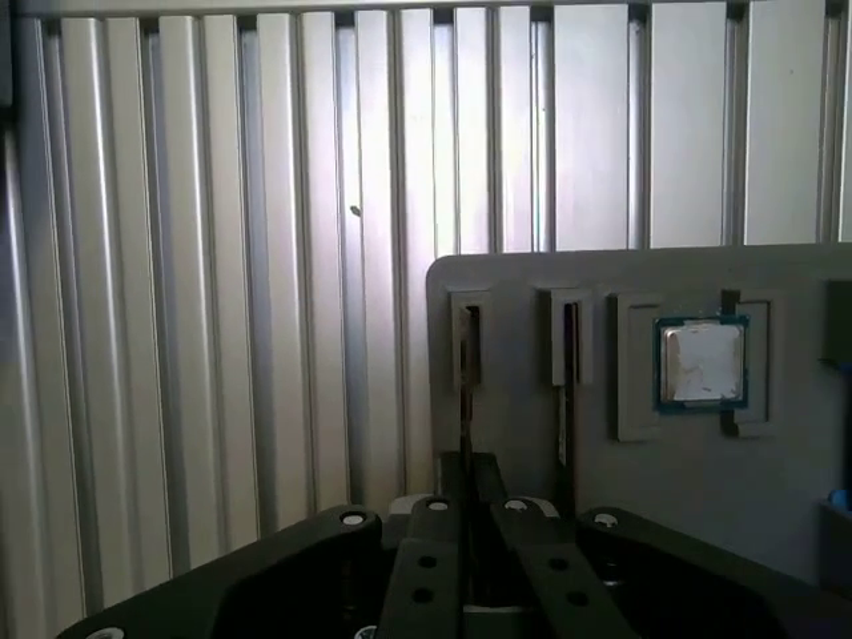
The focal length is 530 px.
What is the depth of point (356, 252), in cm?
21.7
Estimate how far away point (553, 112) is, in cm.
21.1
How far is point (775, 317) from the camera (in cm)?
20.0
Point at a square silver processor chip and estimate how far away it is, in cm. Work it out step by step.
Pixel: (702, 352)
Opposite edges: (659, 363), (744, 363)
Size in pixels = 744 - 659 = 85 px
True size ≈ 3.3 cm
Distance from the camera = focal length * true size / size in pixels = 530 * 3.3 / 85 = 20.6 cm
